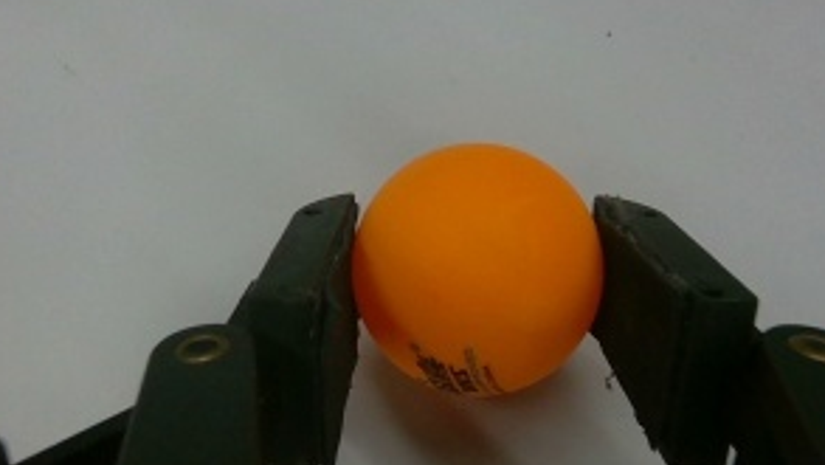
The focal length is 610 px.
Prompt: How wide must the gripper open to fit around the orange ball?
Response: I'd put it at 33 mm.

